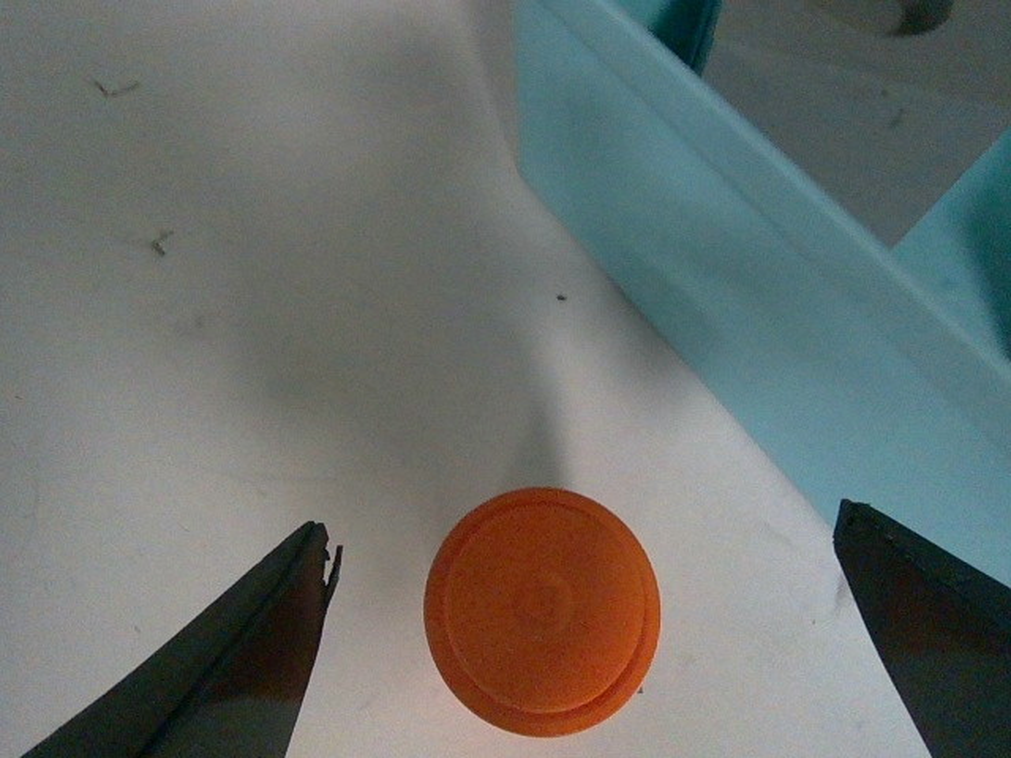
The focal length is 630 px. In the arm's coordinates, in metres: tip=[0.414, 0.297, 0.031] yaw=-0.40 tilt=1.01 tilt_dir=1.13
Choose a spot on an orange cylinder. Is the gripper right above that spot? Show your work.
Orange cylinder: at (544, 607)
Where the gripper would land: (538, 558)
Offset right in the image ~ 0.002 m
Offset up in the image ~ -0.009 m
Image right, in the arm's axes = (cos(yaw), sin(yaw)) = (cos(-0.40), sin(-0.40)) = (0.921, -0.389)
Image up, in the arm's axes = (-sin(yaw), cos(yaw)) = (0.389, 0.921)
Move = offset right * image right + offset up * image up = 0.002 * (0.921, -0.389) + (-0.009) * (0.389, 0.921) = (-0.002, -0.009) m
New position = tip + move = (0.414, 0.297) + (-0.002, -0.009) = (0.412, 0.288) m
Distance to move = sqrt((-0.002)**2 + (-0.009)**2) = 0.009 m
Lined up (within 0.02 m)? 0.009 < 0.02, so yes
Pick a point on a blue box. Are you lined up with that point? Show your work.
Blue box: at (759, 315)
Where the gripper would land: (538, 558)
Offset right in the image ~ 0.065 m
Offset up in the image ~ 0.074 m
Image right, in the arm's axes = (cos(yaw), sin(yaw)) = (cos(-0.40), sin(-0.40)) = (0.921, -0.389)
Image up, in the arm's axes = (-sin(yaw), cos(yaw)) = (0.389, 0.921)
Move = offset right * image right + offset up * image up = 0.065 * (0.921, -0.389) + 0.074 * (0.389, 0.921) = (0.089, 0.043) m
New position = tip + move = (0.414, 0.297) + (0.089, 0.043) = (0.503, 0.340) m
Distance to move = sqrt(0.089**2 + 0.043**2) = 0.099 m
Lined up (within 0.02 m)? 0.099 >= 0.02, so no
